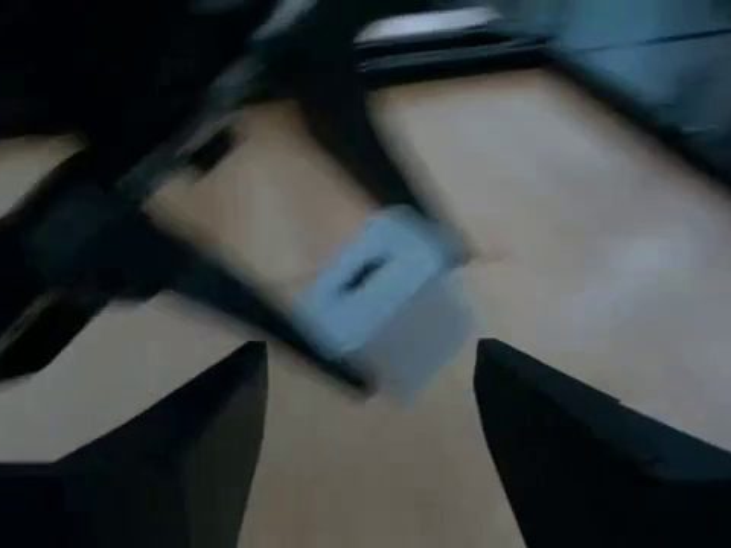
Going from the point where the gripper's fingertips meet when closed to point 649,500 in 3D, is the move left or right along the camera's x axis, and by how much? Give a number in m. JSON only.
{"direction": "right", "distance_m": 0.031}

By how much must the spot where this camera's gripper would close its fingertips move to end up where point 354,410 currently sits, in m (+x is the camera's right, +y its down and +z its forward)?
(-0.007, 0.045, 0.120)

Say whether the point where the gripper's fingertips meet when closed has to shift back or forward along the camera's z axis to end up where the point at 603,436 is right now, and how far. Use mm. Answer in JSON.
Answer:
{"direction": "back", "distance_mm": 43}

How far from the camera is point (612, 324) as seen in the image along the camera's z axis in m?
0.28

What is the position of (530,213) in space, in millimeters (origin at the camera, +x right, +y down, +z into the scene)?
(112, -41, 347)

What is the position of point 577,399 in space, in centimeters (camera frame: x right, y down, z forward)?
(3.2, 1.9, 7.8)

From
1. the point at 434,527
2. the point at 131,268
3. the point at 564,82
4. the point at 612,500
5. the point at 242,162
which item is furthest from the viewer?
the point at 564,82

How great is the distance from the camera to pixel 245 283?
12.4cm

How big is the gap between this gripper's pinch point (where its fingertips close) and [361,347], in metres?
0.02

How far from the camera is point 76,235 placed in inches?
4.22

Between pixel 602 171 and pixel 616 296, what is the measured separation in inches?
5.41

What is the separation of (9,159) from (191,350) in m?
0.27

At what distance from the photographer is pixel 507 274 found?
0.30 metres

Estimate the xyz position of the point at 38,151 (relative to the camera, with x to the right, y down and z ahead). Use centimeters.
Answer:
(-27.5, -10.3, 38.9)

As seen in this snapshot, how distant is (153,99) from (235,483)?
0.10 meters

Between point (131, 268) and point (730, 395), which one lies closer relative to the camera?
point (131, 268)

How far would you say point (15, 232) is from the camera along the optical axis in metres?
0.11

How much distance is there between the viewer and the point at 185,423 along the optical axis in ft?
0.21

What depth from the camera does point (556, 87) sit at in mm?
497

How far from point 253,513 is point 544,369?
150 mm

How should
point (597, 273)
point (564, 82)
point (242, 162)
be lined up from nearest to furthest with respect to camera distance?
point (597, 273) → point (242, 162) → point (564, 82)

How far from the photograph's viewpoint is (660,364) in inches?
10.25

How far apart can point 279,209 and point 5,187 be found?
0.699 ft

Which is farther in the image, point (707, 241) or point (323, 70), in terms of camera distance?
point (707, 241)

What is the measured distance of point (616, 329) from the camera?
0.28 meters

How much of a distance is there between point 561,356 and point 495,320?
0.04 metres

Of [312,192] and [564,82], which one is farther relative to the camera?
[564,82]
